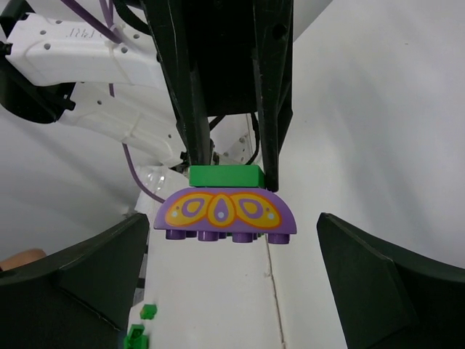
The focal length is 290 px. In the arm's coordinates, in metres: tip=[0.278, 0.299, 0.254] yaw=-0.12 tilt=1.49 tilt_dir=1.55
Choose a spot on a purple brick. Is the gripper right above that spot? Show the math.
Purple brick: at (224, 211)
Spot straight below the gripper: (232, 219)
Error right in the picture ≈ 0.018 m, after correcting for the viewing angle (in raw pixels, the point is left of the landing spot)
Error up in the picture ≈ -0.009 m, after correcting for the viewing angle (in raw pixels, the point is above the landing spot)
Picture right, in the arm's axes = (cos(yaw), sin(yaw)) = (cos(-0.12), sin(-0.12)) = (0.993, -0.120)
Picture up, in the arm's axes = (-sin(yaw), cos(yaw)) = (0.120, 0.993)
Move = error right × picture right + error up × picture up = 0.018 × (0.993, -0.120) + (-0.009) × (0.120, 0.993) = (0.017, -0.011) m
New position = tip + move = (0.278, 0.299) + (0.017, -0.011) = (0.295, 0.288) m
Length of the move = √(0.017² + (-0.011)²) = 0.02025 m
Lined up (within 0.02 m)? 0.02025 ≥ 0.02, so no
